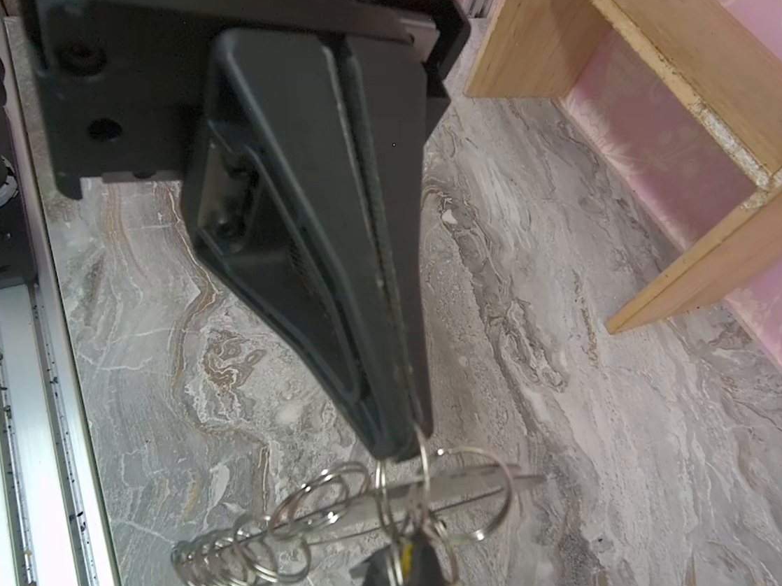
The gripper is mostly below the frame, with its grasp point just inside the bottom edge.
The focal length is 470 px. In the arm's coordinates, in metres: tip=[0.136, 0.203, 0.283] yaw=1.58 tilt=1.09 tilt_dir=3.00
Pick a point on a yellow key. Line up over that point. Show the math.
Yellow key: pixel (406, 554)
Where the gripper would land: (395, 573)
Offset right in the image ~ -0.001 m
Offset up in the image ~ 0.002 m
Image right, in the arm's axes = (cos(yaw), sin(yaw)) = (cos(1.58), sin(1.58)) = (-0.009, 1.000)
Image up, in the arm's axes = (-sin(yaw), cos(yaw)) = (-1.000, -0.009)
Move = offset right * image right + offset up * image up = -0.001 * (-0.009, 1.000) + 0.002 * (-1.000, -0.009) = (-0.002, -0.001) m
Target = tip + move = (0.136, 0.203) + (-0.002, -0.001) = (0.134, 0.202) m
Distance to move = sqrt((-0.002)**2 + (-0.001)**2) = 0.002 m
Lined up already (within 0.02 m)? 0.002 < 0.02, so yes
